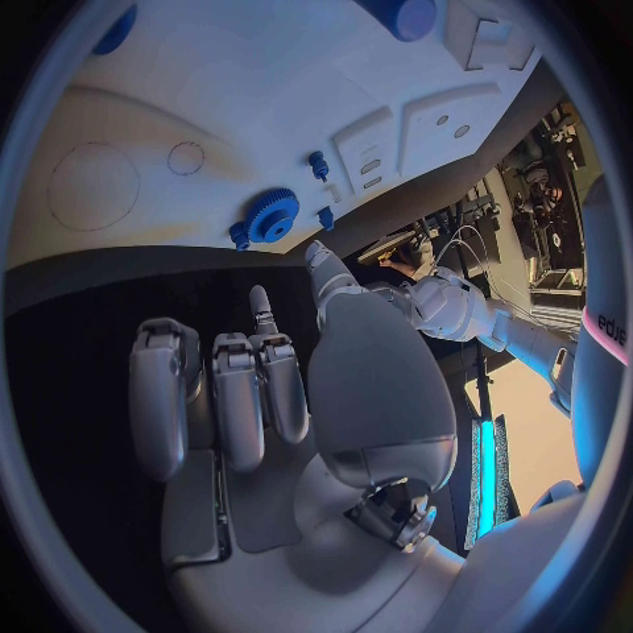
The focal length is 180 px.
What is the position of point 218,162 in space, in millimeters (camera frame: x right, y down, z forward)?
(-62, -82, 92)

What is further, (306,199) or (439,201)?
(439,201)

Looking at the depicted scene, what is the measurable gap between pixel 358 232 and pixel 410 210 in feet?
0.503

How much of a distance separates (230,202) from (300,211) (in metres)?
0.101

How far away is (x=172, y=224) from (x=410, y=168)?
0.278 meters

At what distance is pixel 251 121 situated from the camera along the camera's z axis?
0.252 ft

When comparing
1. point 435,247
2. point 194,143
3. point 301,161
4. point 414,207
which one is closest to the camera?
point 194,143

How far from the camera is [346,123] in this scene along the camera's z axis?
10.3 cm

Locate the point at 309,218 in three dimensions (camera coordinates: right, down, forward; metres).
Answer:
(-0.004, -0.115, 0.244)

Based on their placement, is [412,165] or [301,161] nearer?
[301,161]

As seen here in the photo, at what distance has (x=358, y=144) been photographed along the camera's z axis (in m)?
0.119

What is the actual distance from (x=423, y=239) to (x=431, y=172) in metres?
1.289

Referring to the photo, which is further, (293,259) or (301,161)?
(293,259)

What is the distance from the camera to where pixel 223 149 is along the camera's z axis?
8.5 cm

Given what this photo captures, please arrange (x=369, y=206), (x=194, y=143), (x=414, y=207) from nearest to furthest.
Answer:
(x=194, y=143) < (x=369, y=206) < (x=414, y=207)

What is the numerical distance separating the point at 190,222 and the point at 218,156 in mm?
66

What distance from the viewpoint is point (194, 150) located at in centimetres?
7.4

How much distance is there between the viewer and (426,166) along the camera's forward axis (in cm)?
19.0

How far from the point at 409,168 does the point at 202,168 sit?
23.5 cm

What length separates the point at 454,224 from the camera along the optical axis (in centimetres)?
62.0

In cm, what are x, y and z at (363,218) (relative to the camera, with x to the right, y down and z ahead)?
(10.7, -16.3, 33.9)

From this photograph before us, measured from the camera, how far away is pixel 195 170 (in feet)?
0.287

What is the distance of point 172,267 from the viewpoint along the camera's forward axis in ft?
0.625
